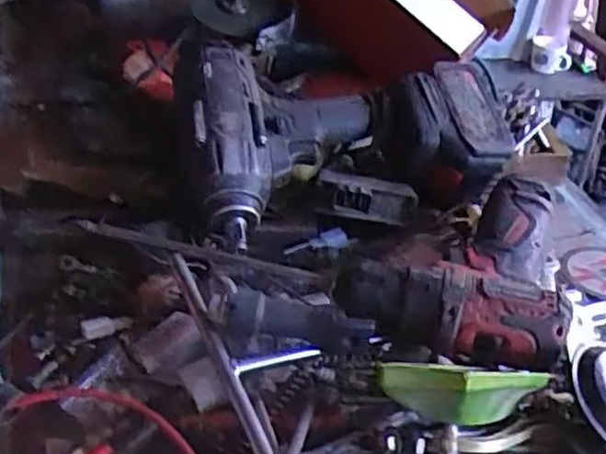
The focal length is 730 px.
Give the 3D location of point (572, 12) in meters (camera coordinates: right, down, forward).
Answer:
(0.992, -0.792, 2.640)

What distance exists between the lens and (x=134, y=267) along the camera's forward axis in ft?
1.801

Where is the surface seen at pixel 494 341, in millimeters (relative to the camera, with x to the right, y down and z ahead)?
(114, 68, 430)

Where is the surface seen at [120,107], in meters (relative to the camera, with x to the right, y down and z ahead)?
(-0.183, -0.121, 0.759)

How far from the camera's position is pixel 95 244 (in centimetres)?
57.1

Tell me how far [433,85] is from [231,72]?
0.184 m

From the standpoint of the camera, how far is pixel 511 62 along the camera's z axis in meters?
2.287

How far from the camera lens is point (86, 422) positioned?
43.9cm

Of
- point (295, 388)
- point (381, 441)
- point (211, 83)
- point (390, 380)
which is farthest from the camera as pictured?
point (211, 83)

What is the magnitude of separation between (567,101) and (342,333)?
6.806 ft

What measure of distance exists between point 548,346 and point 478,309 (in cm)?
4.6

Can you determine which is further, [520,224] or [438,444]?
[520,224]

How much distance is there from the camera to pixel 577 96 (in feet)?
7.502

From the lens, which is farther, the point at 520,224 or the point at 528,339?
the point at 520,224

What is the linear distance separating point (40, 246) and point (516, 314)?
37.2 cm

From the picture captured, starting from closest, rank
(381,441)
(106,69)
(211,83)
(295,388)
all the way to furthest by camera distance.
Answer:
(381,441) < (295,388) < (211,83) < (106,69)

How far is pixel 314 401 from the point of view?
44.8 centimetres

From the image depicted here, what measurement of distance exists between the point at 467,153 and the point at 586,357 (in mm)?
245

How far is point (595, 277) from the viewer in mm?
595

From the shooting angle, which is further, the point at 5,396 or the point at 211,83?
the point at 211,83

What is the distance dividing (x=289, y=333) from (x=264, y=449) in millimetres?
79

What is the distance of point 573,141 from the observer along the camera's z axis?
241.2 centimetres

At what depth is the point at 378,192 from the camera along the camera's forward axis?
0.581m
